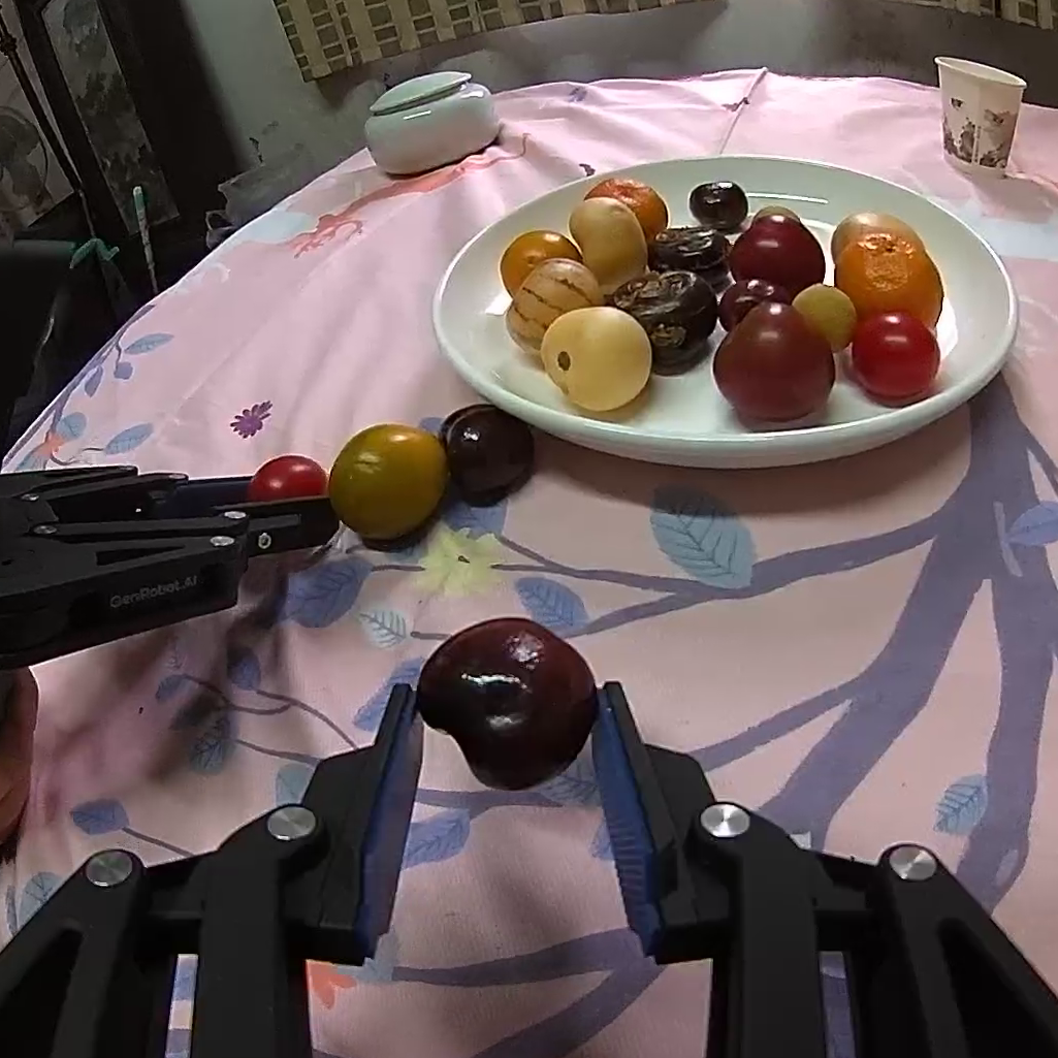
### To tow the dark purple fruit at (510,690) over to the paper cup at (974,111), which way should the robot drag it, right or left?
right

### In standard image pixel coordinates, would the check x(the dark purple fruit at (510,690)) > x(the paper cup at (974,111)) pass?
no

### To tow the white oval plate at (694,406) further from the centre of the photo, which side of it should the rope be tied to, right or left?
right

